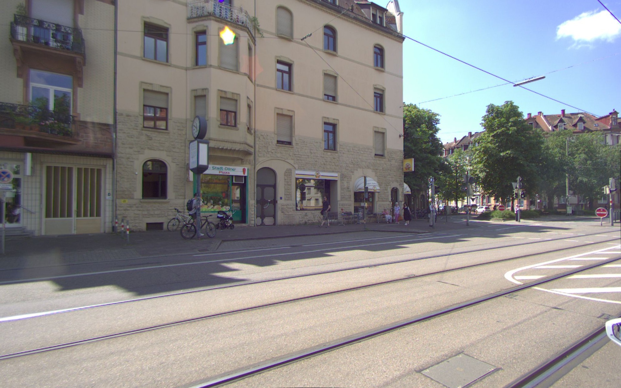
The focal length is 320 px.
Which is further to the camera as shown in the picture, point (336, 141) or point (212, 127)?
point (336, 141)

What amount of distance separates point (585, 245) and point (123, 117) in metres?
20.0

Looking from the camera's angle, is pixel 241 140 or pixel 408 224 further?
pixel 408 224

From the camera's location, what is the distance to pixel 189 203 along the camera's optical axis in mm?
13611

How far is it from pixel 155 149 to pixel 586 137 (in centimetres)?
6639

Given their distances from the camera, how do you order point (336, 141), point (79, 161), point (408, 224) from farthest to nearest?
point (336, 141) → point (408, 224) → point (79, 161)

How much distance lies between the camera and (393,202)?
2747 centimetres

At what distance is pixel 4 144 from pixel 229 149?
9.25 metres

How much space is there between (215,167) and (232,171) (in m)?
1.06

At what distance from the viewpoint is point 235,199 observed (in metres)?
19.4

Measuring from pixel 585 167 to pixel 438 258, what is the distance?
168ft

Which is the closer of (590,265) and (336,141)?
(590,265)

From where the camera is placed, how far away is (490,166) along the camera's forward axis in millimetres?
37075

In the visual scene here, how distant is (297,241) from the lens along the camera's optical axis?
14.0 metres

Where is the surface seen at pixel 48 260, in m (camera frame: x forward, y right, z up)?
(9.06, -7.53, -1.75)

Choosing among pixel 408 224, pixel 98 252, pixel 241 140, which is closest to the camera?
pixel 98 252

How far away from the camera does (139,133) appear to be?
16.2 m

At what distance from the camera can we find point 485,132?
38.9 meters

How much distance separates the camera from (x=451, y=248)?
1003 cm

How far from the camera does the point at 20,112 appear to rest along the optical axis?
13.5m

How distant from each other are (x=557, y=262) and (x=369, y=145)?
60.9ft

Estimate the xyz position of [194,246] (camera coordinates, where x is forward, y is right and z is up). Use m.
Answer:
(11.97, -4.45, -1.81)

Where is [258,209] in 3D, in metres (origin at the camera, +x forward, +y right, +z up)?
(20.11, -3.43, -0.78)
